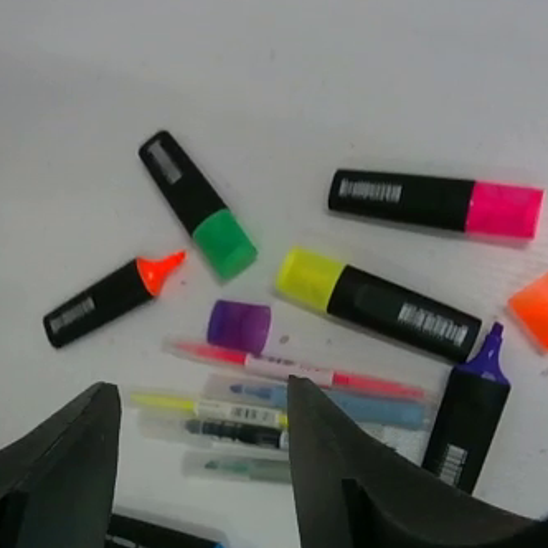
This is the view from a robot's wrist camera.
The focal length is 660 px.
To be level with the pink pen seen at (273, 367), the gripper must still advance 12 centimetres.
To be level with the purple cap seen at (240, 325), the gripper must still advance 14 centimetres.
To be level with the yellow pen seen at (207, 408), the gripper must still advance 11 centimetres.
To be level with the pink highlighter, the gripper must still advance 16 centimetres.
